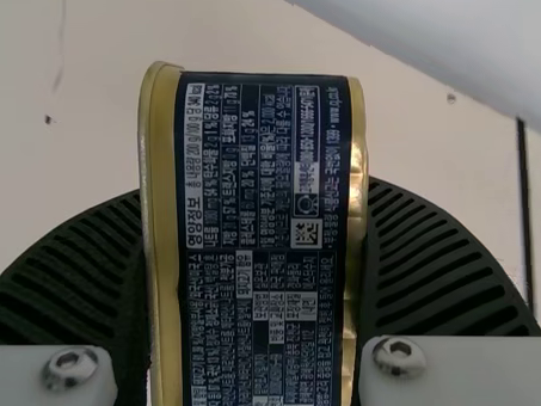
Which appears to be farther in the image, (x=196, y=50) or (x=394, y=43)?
(x=394, y=43)

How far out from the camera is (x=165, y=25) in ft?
1.511

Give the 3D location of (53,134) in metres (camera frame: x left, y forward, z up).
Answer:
(0.180, 0.391, 0.057)

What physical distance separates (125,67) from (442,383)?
1.407ft

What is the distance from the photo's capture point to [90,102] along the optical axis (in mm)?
411

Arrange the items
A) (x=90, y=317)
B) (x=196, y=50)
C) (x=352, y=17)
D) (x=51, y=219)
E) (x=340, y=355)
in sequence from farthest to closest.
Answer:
(x=352, y=17)
(x=196, y=50)
(x=51, y=219)
(x=340, y=355)
(x=90, y=317)

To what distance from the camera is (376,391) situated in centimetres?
6.2

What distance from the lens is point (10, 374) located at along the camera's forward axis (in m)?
0.067

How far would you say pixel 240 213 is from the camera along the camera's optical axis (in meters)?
0.100

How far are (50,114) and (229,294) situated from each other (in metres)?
0.350

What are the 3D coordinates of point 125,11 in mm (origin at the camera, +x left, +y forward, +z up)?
(138, 444, 184)

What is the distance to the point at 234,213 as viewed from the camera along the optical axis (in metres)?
0.100

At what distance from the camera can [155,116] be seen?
0.318 ft

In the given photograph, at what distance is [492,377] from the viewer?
6.3 cm

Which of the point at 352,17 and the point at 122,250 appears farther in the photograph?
the point at 352,17

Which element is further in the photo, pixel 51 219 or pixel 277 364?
pixel 51 219

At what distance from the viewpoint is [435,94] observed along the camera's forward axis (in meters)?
0.641

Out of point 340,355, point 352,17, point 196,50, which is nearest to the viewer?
point 340,355

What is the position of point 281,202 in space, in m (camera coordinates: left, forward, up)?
(-0.002, 0.100, 0.000)

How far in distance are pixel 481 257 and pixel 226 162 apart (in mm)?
57

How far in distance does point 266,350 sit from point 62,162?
1.105 ft

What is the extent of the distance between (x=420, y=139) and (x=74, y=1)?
0.433 meters

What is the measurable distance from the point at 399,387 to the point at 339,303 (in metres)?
0.043
